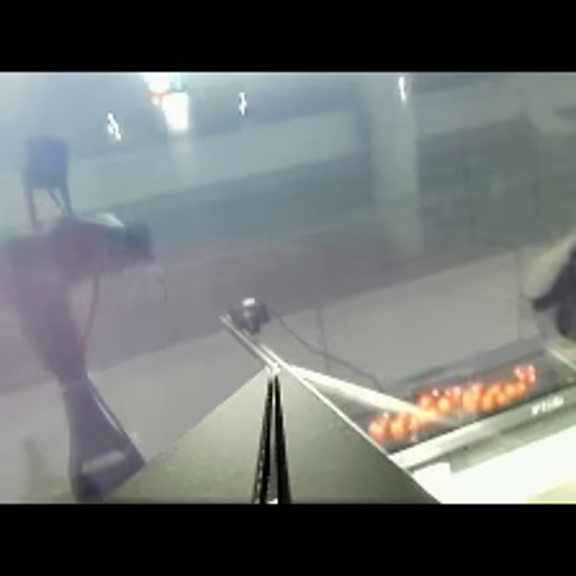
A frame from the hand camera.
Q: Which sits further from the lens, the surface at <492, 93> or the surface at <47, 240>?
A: the surface at <492, 93>
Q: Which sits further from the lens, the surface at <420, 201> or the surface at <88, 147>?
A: the surface at <420, 201>
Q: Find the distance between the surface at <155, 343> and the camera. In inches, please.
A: 14.1 in
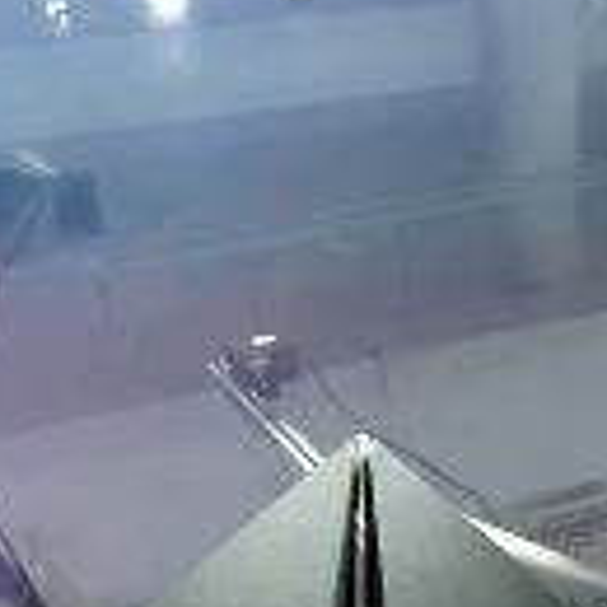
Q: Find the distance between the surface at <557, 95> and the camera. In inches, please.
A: 15.1 in
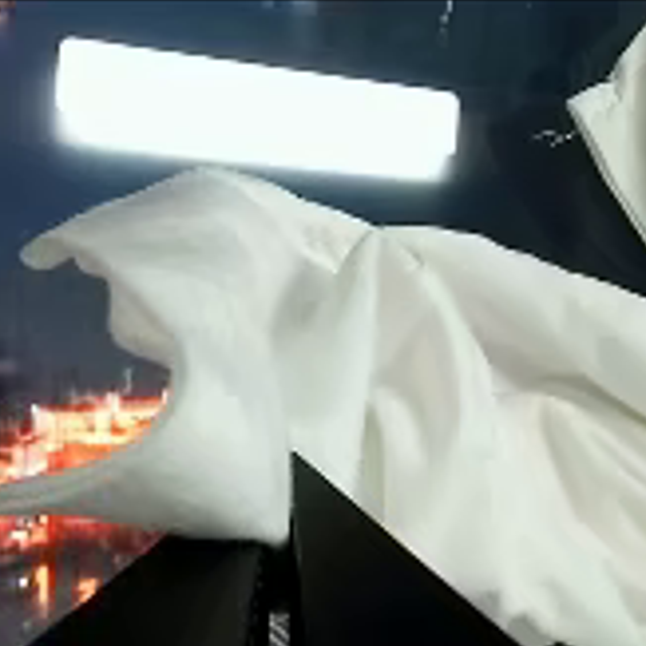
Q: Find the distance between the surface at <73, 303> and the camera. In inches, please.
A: 11.7 in
